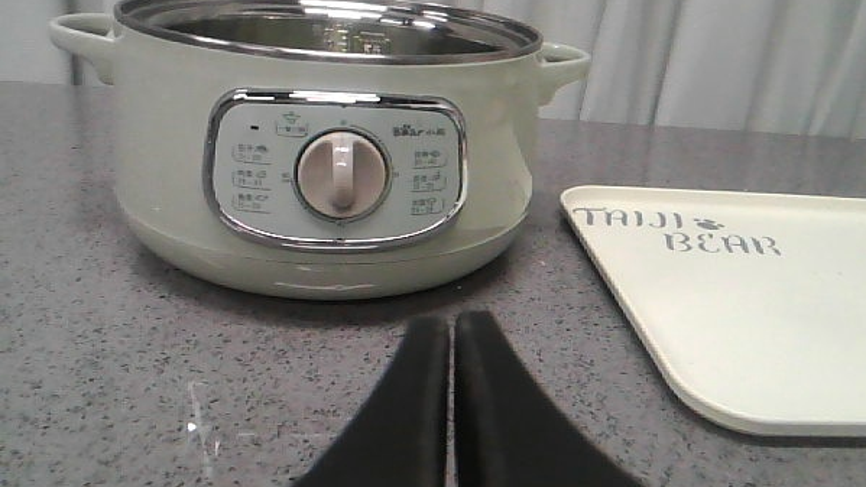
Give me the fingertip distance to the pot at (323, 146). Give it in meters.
roughly 0.199 meters
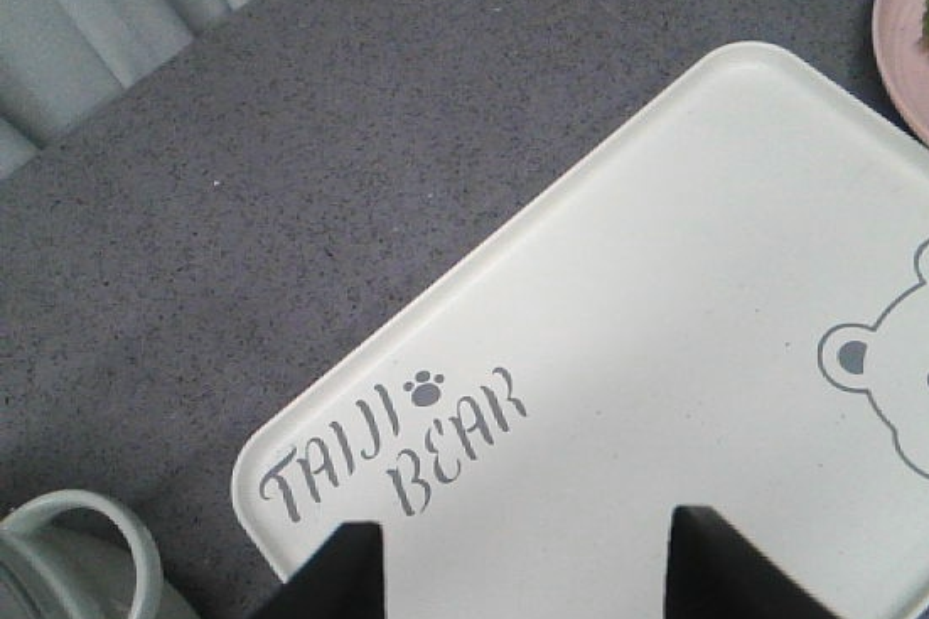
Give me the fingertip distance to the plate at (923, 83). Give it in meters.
roughly 0.419 meters
